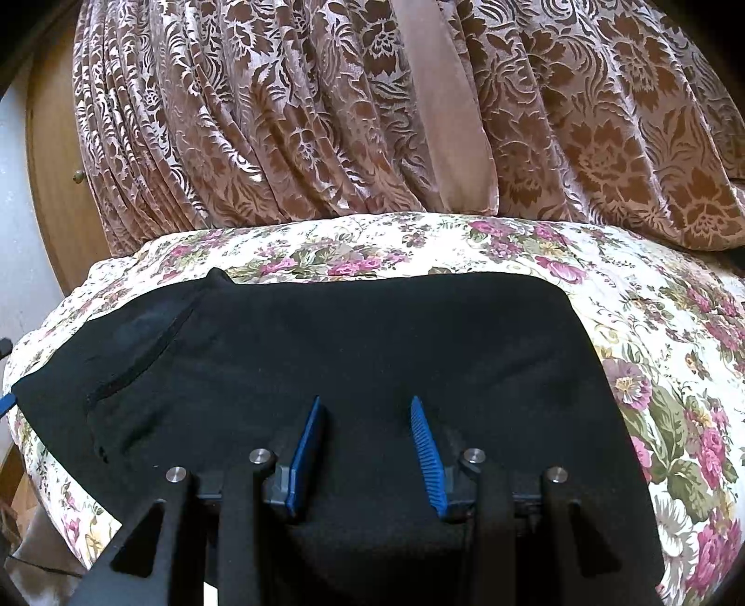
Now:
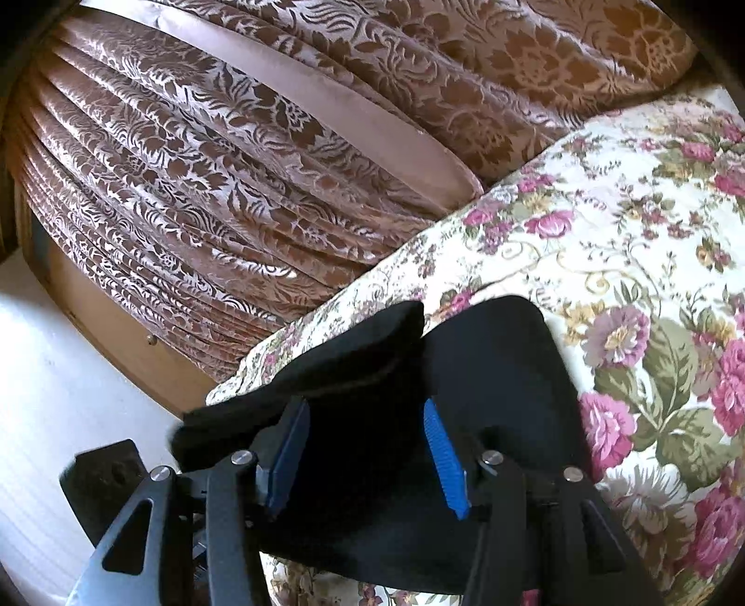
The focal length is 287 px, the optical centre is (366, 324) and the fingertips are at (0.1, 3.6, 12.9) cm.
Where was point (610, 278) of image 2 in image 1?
[619, 336]
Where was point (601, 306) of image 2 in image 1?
[609, 353]
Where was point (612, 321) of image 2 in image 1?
[619, 370]
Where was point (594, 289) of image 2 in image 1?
[606, 336]
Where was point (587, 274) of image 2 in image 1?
[596, 323]
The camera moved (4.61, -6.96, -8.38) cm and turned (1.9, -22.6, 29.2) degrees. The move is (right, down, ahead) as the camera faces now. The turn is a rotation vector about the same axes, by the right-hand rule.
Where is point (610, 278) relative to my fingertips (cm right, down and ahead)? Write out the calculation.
Match in image 1: (619, 336)
Lens distortion: too large to triangulate
Estimated depth ≈ 16.7 cm
Right of the camera ≈ 19.8 cm
Down from the camera ≈ -3.7 cm
Offset = (right, down, depth) − fingertips = (19.8, -3.7, 16.7) − (0.1, 3.6, 12.9) = (19.7, -7.3, 3.8) cm
Between the fingers? no
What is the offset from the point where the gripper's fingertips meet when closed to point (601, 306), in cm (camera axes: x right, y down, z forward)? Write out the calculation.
Match in image 1: (609, 353)
Lens distortion: too large to triangulate
Estimated depth ≈ 16.4 cm
Right of the camera ≈ 17.9 cm
Down from the camera ≈ -1.4 cm
Offset = (right, down, depth) − fingertips = (17.9, -1.4, 16.4) − (0.1, 3.6, 12.9) = (17.8, -5.0, 3.5) cm
Between the fingers? no
